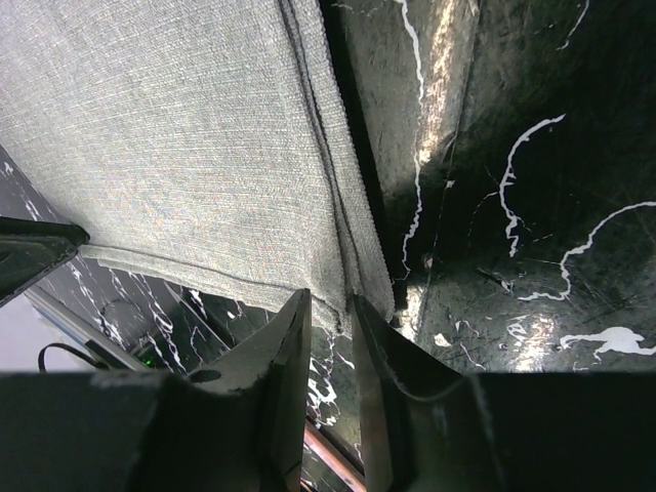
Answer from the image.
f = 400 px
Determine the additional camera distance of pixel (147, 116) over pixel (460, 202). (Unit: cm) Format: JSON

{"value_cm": 5.5}

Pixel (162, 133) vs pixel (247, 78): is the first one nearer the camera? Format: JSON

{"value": false}

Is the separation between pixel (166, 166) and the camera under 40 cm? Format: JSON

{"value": true}

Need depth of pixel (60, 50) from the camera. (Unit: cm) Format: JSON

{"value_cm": 17.5}

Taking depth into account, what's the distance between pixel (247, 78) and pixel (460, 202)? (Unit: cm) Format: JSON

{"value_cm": 7.5}

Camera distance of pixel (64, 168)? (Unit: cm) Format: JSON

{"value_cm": 24.1}

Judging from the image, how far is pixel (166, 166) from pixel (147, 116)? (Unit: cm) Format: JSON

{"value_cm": 2.2}

